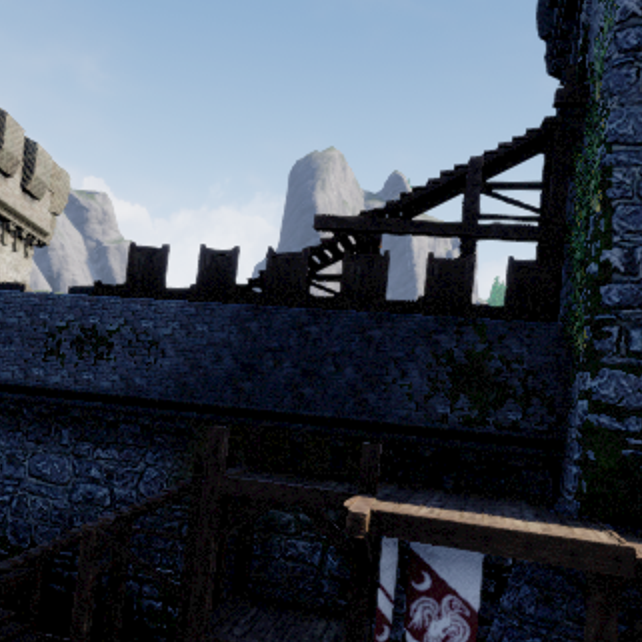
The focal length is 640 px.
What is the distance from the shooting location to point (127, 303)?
16369mm

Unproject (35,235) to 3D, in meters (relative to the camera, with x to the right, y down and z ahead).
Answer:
(-11.61, -3.37, 25.08)

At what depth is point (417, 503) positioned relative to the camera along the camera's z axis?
11580 mm

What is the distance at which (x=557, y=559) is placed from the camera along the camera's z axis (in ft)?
30.5

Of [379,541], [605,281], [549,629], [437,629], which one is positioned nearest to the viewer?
[437,629]

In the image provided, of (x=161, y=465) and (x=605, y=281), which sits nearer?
(x=605, y=281)

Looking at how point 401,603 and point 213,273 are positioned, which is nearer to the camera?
point 401,603

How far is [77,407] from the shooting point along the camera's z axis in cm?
1622

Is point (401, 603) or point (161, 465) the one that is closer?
point (401, 603)

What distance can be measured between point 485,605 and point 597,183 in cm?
927

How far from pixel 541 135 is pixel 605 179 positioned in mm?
4453

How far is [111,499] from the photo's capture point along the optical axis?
1610 cm

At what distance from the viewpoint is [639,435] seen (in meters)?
12.1

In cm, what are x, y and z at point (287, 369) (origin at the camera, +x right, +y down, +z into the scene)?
(-90, 124, 1548)

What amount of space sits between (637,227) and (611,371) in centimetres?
273

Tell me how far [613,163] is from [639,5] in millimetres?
3070

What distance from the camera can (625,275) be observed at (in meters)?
12.6

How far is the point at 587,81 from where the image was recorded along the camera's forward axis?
15245mm

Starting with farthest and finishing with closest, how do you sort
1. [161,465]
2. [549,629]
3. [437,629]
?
[161,465], [549,629], [437,629]

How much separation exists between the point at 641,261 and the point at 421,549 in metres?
6.83

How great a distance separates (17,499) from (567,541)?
45.8 feet

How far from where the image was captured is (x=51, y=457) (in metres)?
16.5

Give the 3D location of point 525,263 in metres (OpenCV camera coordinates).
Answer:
(4.76, -1.28, 16.03)
